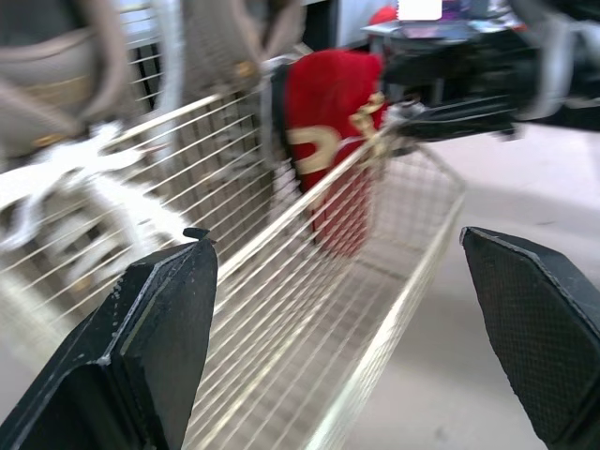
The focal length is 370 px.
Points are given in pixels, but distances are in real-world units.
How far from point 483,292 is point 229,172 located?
20.0cm

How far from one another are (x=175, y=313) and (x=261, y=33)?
0.234 m

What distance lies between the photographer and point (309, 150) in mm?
246

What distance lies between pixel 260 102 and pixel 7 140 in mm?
135

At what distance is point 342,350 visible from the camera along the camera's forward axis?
0.279 meters

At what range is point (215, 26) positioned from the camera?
0.206 metres

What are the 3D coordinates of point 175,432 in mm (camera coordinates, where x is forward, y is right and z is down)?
(68, -24, 40)

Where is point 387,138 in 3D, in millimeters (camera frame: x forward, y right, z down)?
(266, 60, -59)

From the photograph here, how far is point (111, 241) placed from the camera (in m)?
0.174

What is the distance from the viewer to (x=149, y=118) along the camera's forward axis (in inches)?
7.44

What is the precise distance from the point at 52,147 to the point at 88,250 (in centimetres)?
5.0

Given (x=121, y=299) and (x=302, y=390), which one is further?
(x=302, y=390)

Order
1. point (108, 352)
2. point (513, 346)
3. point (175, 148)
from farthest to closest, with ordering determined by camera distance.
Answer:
point (175, 148) > point (513, 346) > point (108, 352)

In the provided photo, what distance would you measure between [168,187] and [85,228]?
2.32 inches

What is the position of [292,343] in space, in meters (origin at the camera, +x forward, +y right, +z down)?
(0.289, -0.009, 0.096)

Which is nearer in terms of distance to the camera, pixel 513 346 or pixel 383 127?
pixel 513 346

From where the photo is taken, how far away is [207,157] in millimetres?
238

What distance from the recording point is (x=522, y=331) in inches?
2.94

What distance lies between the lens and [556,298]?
0.065 metres

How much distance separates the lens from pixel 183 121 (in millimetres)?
210

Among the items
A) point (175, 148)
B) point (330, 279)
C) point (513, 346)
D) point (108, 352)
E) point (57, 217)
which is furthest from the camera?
point (330, 279)

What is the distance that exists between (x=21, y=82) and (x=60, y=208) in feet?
0.162

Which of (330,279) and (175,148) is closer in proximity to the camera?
(175,148)
